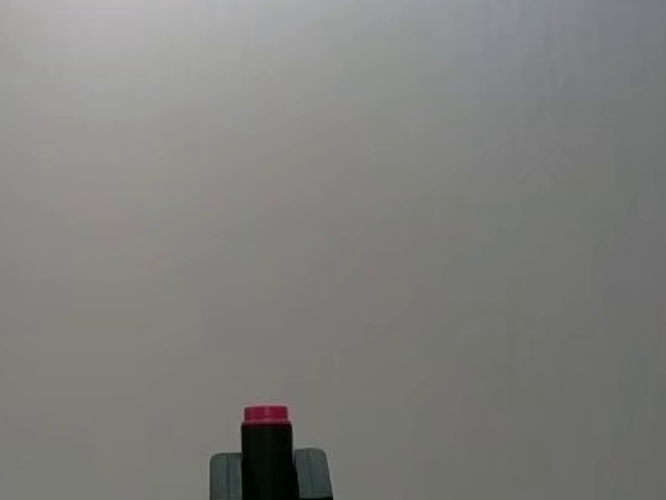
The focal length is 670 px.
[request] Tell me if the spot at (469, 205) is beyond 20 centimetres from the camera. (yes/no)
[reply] Yes
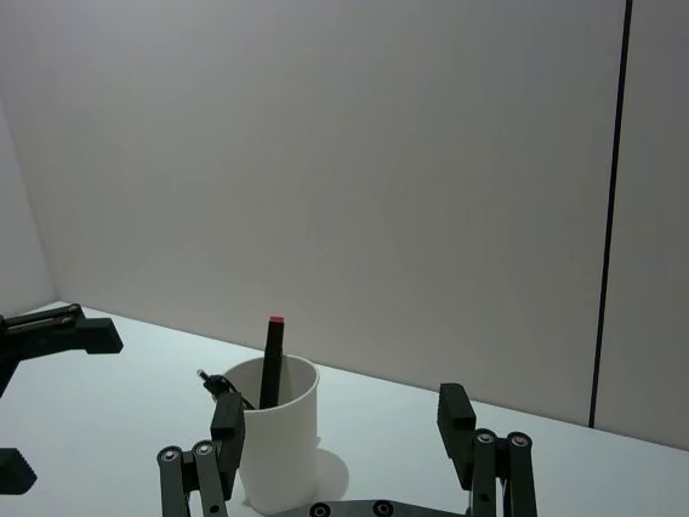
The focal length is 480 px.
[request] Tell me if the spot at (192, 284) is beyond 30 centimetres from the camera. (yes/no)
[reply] Yes
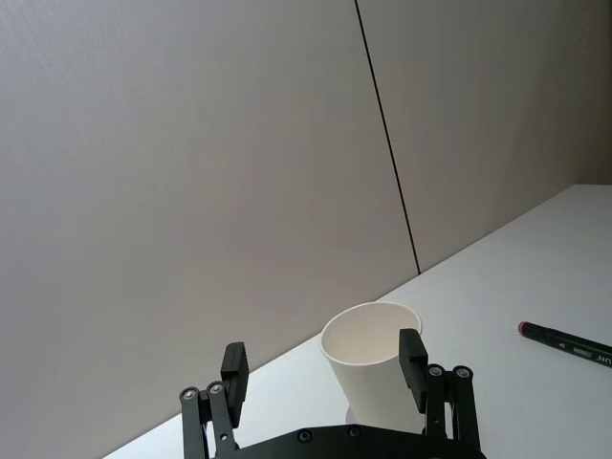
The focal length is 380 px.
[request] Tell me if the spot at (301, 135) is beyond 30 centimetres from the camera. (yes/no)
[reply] Yes
